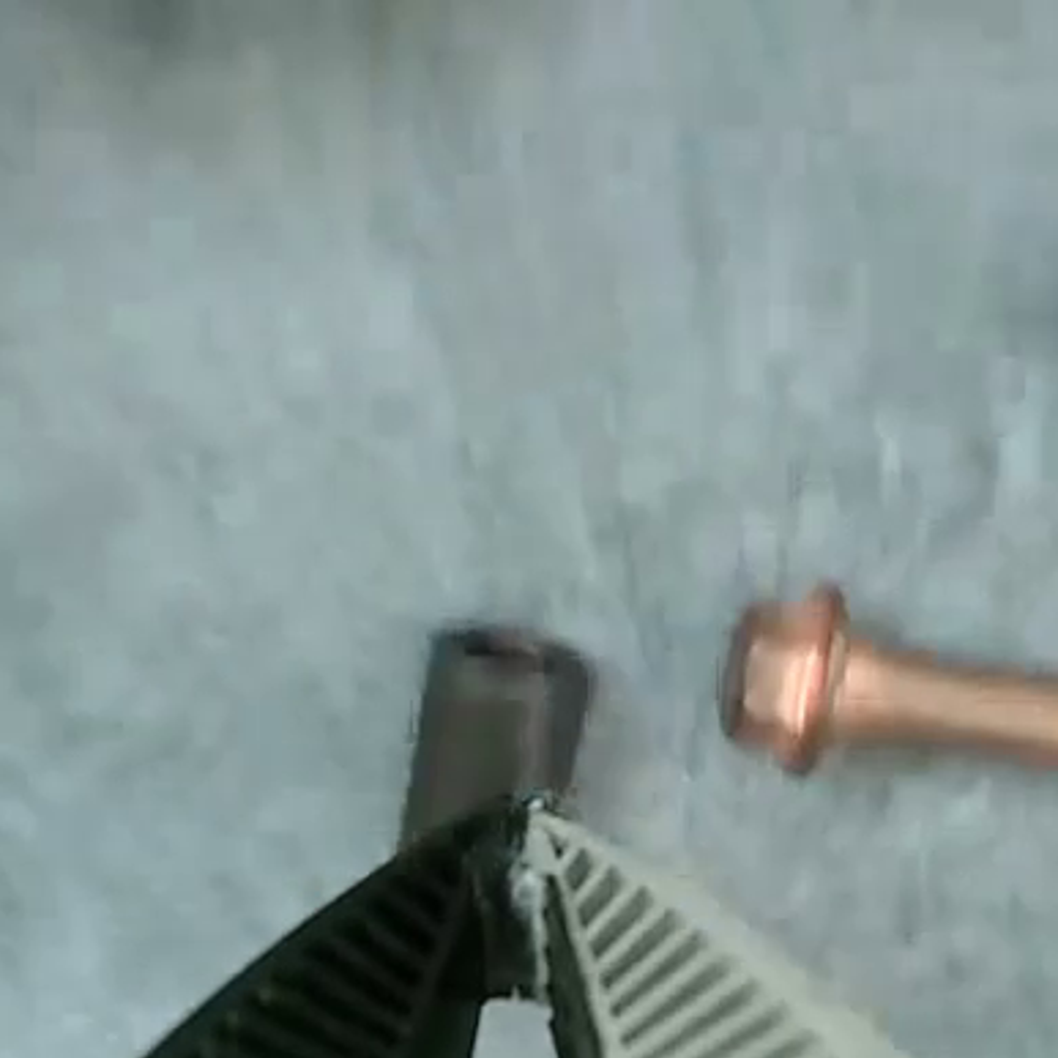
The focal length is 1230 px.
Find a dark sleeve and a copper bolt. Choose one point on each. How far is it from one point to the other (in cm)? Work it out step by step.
Dark sleeve: pixel (504, 717), depth ≈ 13.3 cm
Copper bolt: pixel (1053, 728), depth ≈ 13.3 cm
Offset across the image ≈ 5.9 cm
Depth offset = 13.3 − 13.3 = 0.0 cm
Total distance = √(offset across the image² + depth offset²) = √(5.9² + 0.0²) = 5.9 cm
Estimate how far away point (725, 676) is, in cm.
13.9
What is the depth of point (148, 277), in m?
0.132
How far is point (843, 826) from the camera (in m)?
0.144
